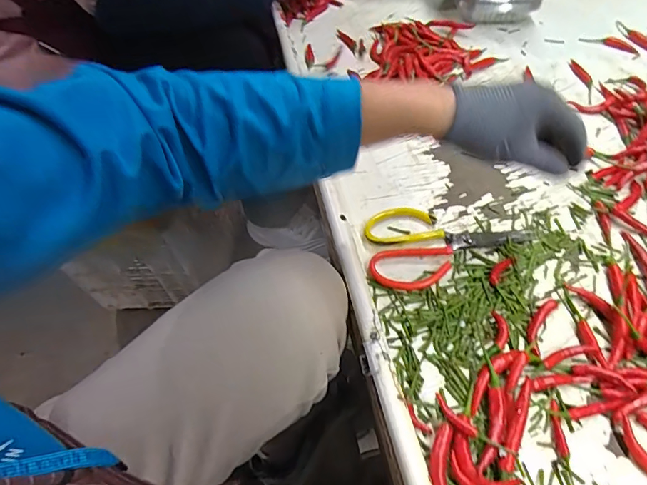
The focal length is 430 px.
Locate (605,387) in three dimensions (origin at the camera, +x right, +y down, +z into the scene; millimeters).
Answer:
(237, 122, 337)

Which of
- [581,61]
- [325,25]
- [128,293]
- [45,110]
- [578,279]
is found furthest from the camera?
[128,293]

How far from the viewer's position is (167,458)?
38.9cm

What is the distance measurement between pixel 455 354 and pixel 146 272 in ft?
3.18

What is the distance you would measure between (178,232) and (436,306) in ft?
2.57

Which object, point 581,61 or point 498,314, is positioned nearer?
point 498,314

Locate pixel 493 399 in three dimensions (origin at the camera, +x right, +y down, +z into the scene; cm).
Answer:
(13.7, 12.7, 33.2)

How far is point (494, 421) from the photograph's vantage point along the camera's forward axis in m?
0.32

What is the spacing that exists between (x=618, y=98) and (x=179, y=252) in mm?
953

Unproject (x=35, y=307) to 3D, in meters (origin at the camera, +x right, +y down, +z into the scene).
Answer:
(-0.823, 0.188, 1.304)

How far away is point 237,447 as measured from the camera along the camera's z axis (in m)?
0.39

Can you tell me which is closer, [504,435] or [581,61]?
[504,435]

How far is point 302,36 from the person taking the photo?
0.70 metres

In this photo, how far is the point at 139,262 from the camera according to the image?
3.663ft

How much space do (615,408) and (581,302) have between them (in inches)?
3.91

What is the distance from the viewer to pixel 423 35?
25.79 inches

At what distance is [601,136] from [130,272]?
1093mm

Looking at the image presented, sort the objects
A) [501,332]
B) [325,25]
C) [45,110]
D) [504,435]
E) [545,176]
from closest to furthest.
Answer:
[45,110] → [504,435] → [501,332] → [545,176] → [325,25]

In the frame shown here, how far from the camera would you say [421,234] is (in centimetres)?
44.5

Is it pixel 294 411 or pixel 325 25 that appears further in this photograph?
pixel 325 25

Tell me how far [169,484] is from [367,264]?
0.865 ft

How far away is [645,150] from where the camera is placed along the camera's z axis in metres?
0.48

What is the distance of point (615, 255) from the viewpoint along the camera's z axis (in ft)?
1.36
